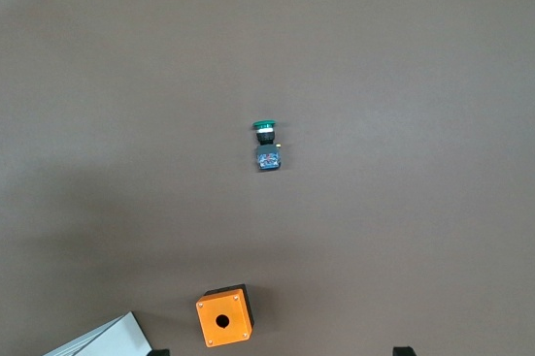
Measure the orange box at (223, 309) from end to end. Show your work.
Physical span ≈ 8.8 cm
Opposite edges: (219, 289), (231, 342)
Apparent span = √((231 - 219)² + (342 - 289)²) = 54 px
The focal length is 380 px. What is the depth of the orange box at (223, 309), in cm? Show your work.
Distance from the camera = focal length · physical span / apparent span = 380 · 8.8 / 54 = 61.9 cm
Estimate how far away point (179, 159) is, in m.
0.635
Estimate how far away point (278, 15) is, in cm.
60.8
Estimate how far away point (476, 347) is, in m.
0.664
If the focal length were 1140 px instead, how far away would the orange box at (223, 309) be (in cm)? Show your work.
Distance from the camera = focal length · physical span / apparent span = 1140 · 8.8 / 54 = 185.8 cm
